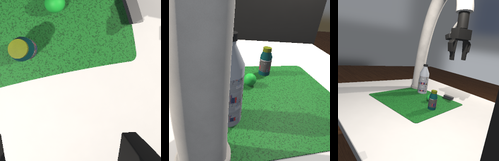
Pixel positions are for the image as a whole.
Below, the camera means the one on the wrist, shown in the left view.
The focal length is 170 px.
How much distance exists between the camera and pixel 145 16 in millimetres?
368

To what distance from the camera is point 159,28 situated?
1.237 feet

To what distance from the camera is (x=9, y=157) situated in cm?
37.5

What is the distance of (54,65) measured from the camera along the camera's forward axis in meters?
0.355

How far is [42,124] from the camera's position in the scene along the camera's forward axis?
0.374 meters

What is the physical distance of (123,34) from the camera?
14.39 inches

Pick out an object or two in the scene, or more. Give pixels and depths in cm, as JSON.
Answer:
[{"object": "bottle", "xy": [22, 49], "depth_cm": 24.5}, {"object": "ball", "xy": [54, 3], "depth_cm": 29.7}, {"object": "block", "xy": [132, 9], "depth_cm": 34.2}]

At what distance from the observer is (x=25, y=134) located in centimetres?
37.2
